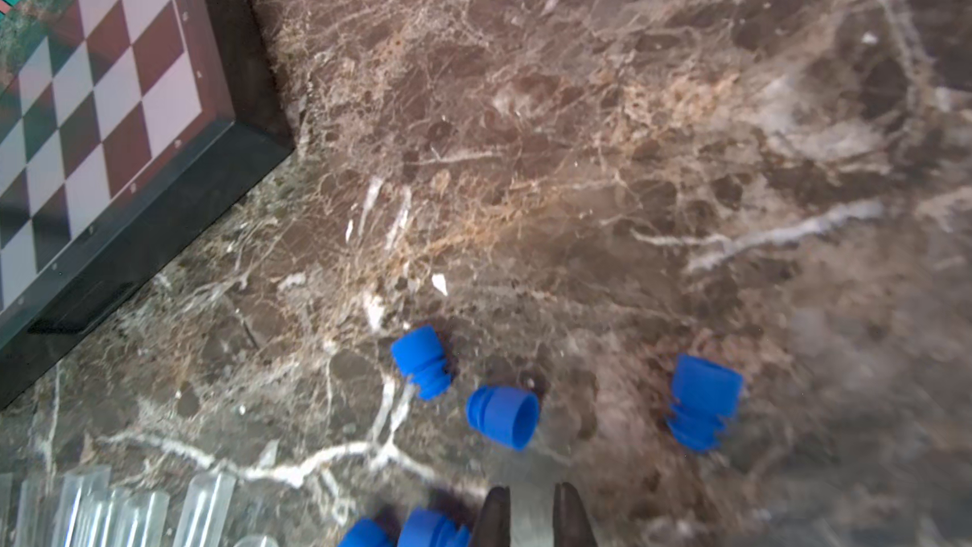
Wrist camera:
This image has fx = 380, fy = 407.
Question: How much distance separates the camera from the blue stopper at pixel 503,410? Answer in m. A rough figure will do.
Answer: 0.11 m from the camera.

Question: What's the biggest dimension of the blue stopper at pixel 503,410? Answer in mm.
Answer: About 22 mm, I think.

